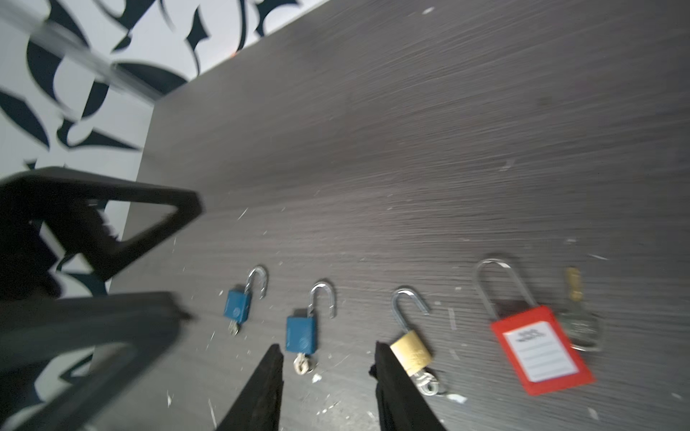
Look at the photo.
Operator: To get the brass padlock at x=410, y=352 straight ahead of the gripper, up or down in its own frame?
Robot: down
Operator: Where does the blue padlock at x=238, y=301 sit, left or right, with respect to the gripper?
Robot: left
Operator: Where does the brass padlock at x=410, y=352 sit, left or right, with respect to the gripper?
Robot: right
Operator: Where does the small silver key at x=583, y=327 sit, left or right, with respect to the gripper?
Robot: right
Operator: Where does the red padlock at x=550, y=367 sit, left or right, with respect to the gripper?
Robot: right
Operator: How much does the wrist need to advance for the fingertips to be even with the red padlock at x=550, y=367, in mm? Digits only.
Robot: 39
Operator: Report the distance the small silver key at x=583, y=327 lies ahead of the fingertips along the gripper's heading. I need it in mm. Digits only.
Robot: 57
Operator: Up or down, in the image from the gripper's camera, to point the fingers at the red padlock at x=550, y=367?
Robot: down
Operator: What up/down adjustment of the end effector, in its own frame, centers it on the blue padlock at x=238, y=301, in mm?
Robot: down 154
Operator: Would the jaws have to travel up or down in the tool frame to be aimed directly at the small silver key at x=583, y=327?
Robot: down
